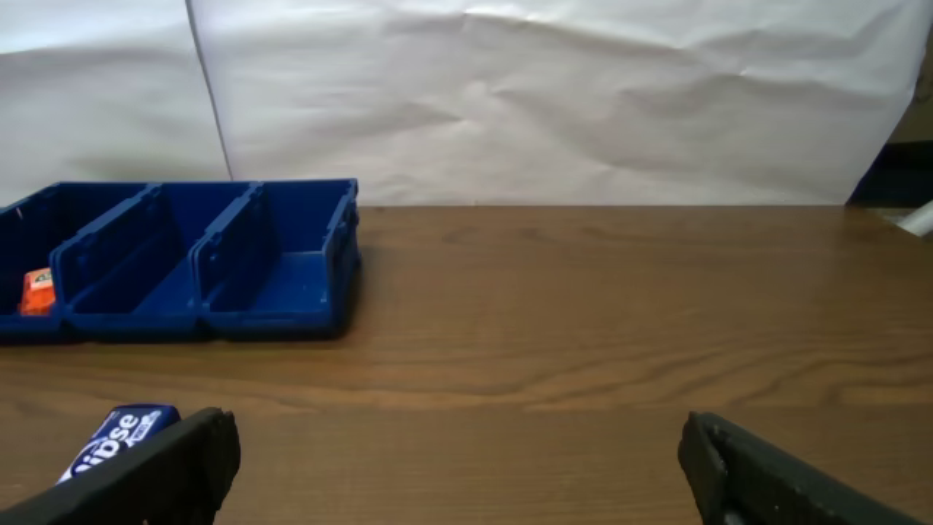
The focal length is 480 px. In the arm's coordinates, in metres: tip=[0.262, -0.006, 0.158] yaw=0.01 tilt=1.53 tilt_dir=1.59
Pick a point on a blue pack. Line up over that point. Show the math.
Blue pack: at (134, 422)
Spot straight below the gripper: below the picture
Offset right in the picture ≈ -0.198 m
Offset up in the picture ≈ 0.120 m
Picture right, in the arm's axes = (cos(yaw), sin(yaw)) = (cos(0.01), sin(0.01)) = (1.000, 0.010)
Picture up, in the arm's axes = (-sin(yaw), cos(yaw)) = (-0.010, 1.000)
Move = offset right × picture right + offset up × picture up = -0.198 × (1.000, 0.010) + 0.120 × (-0.010, 1.000) = (-0.199, 0.118) m
New position = tip + move = (0.262, -0.006) + (-0.199, 0.118) = (0.063, 0.112) m
Distance to move = √((-0.199)² + 0.118²) = 0.231 m
Lined up before moving (within 0.02 m)? 0.231 ≥ 0.02, so no
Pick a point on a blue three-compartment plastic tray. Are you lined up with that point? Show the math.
Blue three-compartment plastic tray: at (190, 257)
Spot straight below the gripper: below the picture
Offset right in the picture ≈ -0.207 m
Offset up in the picture ≈ 0.229 m
Picture right, in the arm's axes = (cos(yaw), sin(yaw)) = (cos(0.01), sin(0.01)) = (1.000, 0.010)
Picture up, in the arm's axes = (-sin(yaw), cos(yaw)) = (-0.010, 1.000)
Move = offset right × picture right + offset up × picture up = -0.207 × (1.000, 0.010) + 0.229 × (-0.010, 1.000) = (-0.209, 0.227) m
New position = tip + move = (0.262, -0.006) + (-0.209, 0.227) = (0.053, 0.221) m
Distance to move = √((-0.209)² + 0.227²) = 0.309 m
Lined up (within 0.02 m)? 0.309 ≥ 0.02, so no
